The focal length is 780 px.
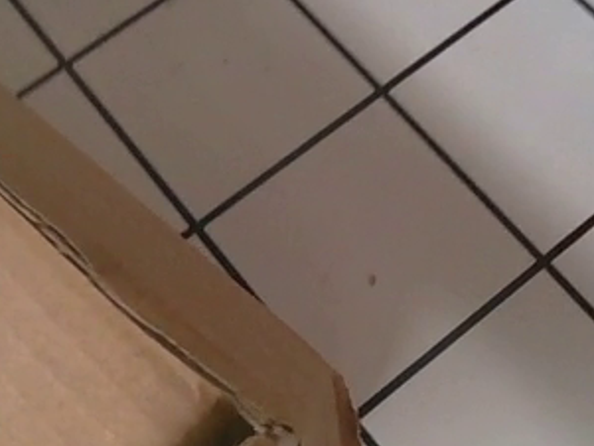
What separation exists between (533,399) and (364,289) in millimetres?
77

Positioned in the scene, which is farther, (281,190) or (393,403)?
(281,190)

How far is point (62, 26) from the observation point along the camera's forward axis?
1.171 feet

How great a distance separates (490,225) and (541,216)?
2.2cm

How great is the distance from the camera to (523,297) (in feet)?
1.012

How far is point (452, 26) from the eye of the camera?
1.159 feet

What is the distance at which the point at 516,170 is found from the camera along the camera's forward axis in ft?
1.075

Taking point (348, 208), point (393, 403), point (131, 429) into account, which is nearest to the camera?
point (131, 429)

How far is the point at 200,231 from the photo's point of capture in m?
0.321

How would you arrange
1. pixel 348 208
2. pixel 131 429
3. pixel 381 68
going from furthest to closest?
1. pixel 381 68
2. pixel 348 208
3. pixel 131 429

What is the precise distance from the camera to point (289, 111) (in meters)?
0.339

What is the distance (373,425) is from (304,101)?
5.52 inches

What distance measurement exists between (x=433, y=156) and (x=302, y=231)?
0.210ft

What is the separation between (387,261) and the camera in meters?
0.315

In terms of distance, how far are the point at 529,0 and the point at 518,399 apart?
18.0cm

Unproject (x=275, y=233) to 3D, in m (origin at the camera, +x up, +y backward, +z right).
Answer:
(-0.005, -0.320, -0.009)

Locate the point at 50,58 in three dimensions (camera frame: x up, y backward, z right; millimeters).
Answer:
(74, -351, -111)

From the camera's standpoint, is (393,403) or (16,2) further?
(16,2)

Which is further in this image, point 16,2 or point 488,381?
point 16,2

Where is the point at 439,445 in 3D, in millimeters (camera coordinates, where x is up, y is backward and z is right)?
(-83, -289, 53)

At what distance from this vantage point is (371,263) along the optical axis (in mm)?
315

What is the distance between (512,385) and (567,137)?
0.110 metres

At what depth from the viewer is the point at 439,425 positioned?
0.957 feet
